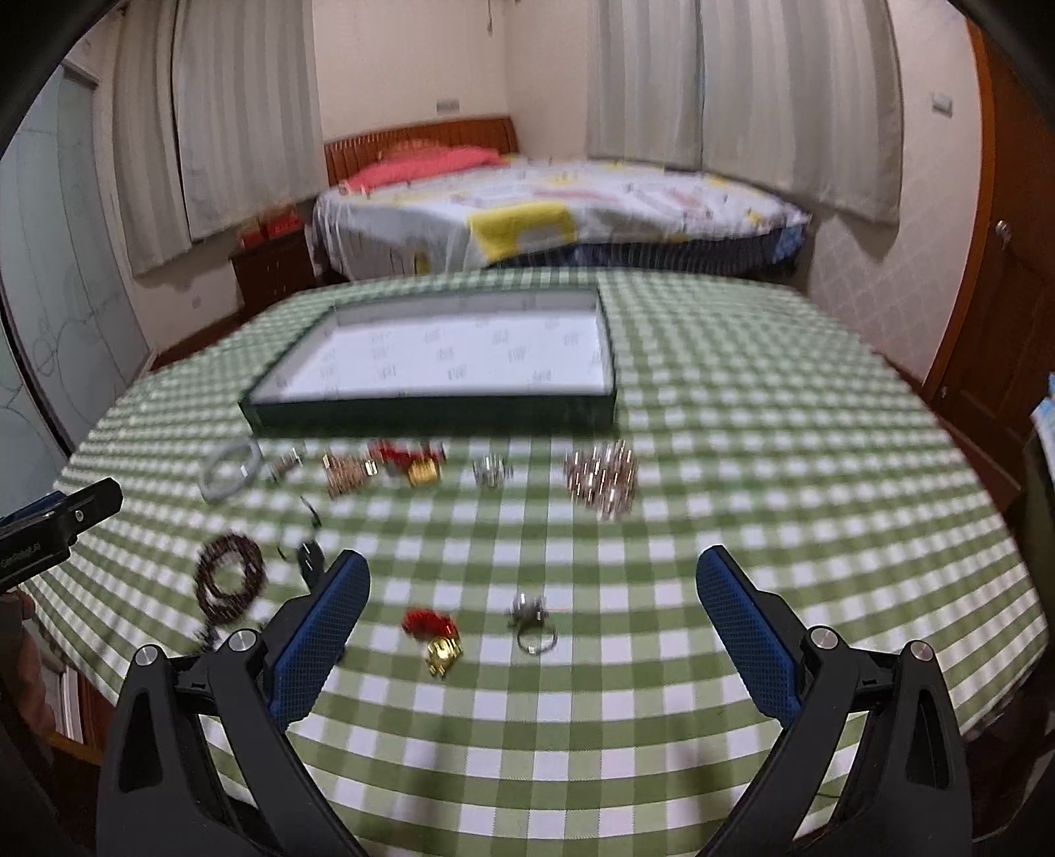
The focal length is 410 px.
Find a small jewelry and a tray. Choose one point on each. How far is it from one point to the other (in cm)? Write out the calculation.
Small jewelry: pixel (599, 482), depth ≈ 24.6 cm
Tray: pixel (436, 370), depth ≈ 36.6 cm
Gap in the image plane ≈ 16.0 cm
Depth gap = 36.6 − 24.6 = 12.0 cm
Straight-line distance = √(gap in the image plane² + depth gap²) = √(16.0² + 12.0²) = 20.0 cm
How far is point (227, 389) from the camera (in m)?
0.390
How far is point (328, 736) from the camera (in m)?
0.137
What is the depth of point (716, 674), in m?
0.155
